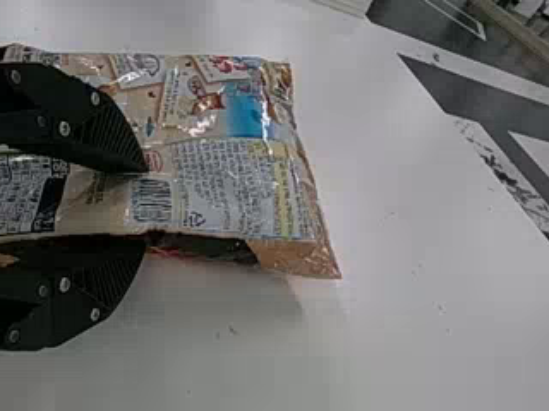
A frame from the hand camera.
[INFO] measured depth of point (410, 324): 26 centimetres
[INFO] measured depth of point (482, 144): 263 centimetres
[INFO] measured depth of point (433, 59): 355 centimetres
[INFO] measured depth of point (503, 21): 645 centimetres
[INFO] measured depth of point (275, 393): 19 centimetres
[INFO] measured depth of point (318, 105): 42 centimetres
